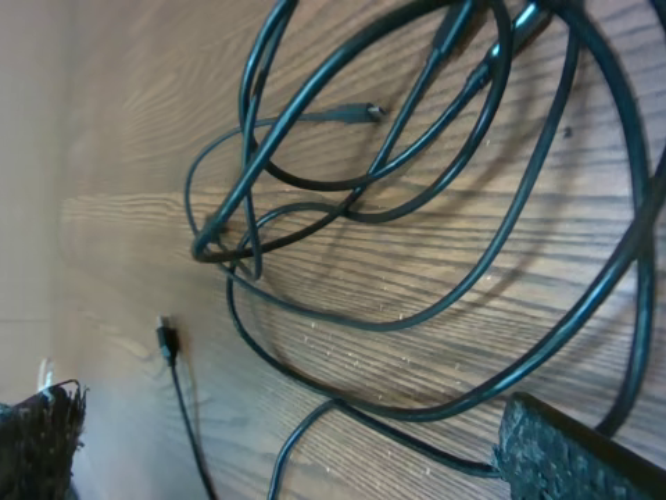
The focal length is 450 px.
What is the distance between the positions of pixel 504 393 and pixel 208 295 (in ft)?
0.80

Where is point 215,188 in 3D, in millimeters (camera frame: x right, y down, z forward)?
(-95, -50, 358)

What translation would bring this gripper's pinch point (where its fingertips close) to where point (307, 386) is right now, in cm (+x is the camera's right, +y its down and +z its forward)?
(-0.7, 4.5, 16.8)

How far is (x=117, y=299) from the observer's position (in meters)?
0.52

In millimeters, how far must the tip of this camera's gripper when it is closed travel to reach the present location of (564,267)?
122

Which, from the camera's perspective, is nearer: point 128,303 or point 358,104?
point 358,104

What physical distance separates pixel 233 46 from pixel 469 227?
0.25 m

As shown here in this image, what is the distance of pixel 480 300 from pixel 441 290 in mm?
19

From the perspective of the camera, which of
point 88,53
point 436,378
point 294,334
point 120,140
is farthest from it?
point 88,53

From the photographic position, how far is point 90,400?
1.924ft

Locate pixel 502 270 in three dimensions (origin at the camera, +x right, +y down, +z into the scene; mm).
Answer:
(68, 8, 187)

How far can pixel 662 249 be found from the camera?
150mm

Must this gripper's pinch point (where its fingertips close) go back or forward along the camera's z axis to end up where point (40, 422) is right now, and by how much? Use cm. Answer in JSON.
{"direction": "back", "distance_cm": 2.0}

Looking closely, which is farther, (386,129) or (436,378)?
(386,129)

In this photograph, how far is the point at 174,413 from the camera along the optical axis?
0.40m

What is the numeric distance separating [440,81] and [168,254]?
12.02 inches

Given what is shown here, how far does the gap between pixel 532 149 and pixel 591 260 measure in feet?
0.15

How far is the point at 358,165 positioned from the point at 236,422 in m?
0.20

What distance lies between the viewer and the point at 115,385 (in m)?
0.51

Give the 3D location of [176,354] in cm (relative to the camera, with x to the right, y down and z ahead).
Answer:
(-13.9, 9.3, 39.2)

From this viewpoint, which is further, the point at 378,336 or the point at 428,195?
the point at 378,336

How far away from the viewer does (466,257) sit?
0.20 meters

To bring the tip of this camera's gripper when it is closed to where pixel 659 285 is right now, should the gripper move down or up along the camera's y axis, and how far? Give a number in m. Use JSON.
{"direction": "up", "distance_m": 0.023}

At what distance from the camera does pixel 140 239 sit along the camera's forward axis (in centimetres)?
47.4

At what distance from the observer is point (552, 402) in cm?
17.1

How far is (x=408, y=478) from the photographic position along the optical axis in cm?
21.4

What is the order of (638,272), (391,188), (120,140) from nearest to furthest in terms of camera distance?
(638,272), (391,188), (120,140)
